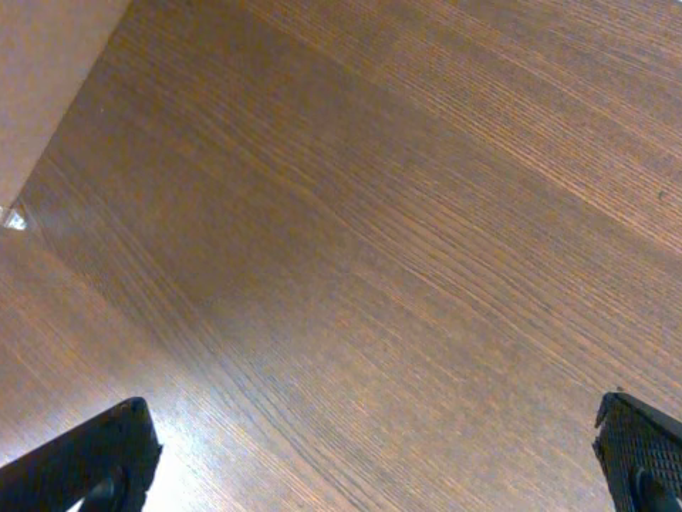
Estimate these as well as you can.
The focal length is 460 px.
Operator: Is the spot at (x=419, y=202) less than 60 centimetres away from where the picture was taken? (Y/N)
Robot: Y.
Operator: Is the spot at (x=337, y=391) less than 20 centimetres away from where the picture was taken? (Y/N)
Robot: N.
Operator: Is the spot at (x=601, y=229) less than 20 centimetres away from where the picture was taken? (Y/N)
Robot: N.
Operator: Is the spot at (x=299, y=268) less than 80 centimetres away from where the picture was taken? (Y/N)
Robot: Y.
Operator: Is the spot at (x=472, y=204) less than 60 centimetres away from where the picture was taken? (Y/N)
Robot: Y.
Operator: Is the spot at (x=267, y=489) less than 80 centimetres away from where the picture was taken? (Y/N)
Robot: Y.
